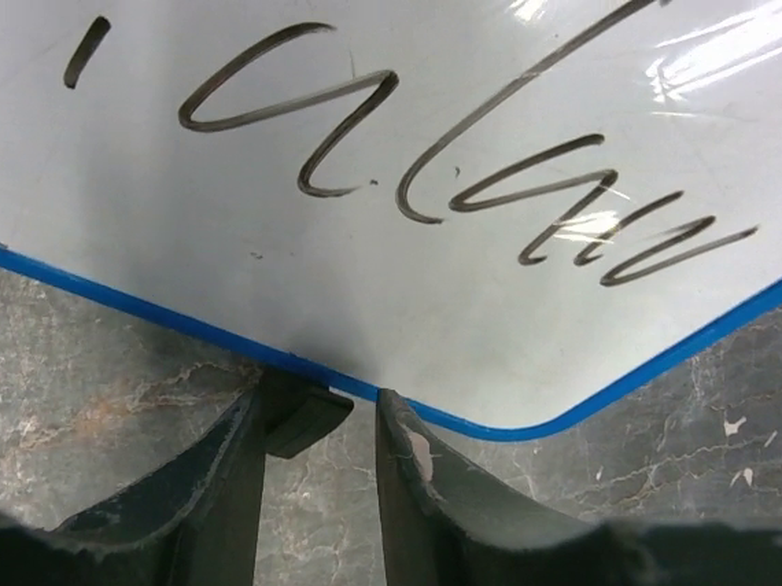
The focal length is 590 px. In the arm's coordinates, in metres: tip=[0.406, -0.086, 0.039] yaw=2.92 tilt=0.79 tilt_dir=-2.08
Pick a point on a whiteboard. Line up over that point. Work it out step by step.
Whiteboard: pixel (464, 202)
Where the gripper would land: (312, 400)
Gap right in the picture ≈ 0.017 m
Gap up in the picture ≈ 0.047 m
Picture right, in the arm's axes = (cos(yaw), sin(yaw)) = (cos(2.92), sin(2.92)) = (-0.976, 0.220)
Picture up, in the arm's axes = (-sin(yaw), cos(yaw)) = (-0.220, -0.976)
Move = gap right * picture right + gap up * picture up = 0.017 * (-0.976, 0.220) + 0.047 * (-0.220, -0.976) = (-0.027, -0.042) m
New position = tip + move = (0.406, -0.086) + (-0.027, -0.042) = (0.379, -0.128) m
Length of the move = sqrt((-0.027)^2 + (-0.042)^2) = 0.050 m
Lined up before moving (within 0.02 m)? 0.050 >= 0.02, so no
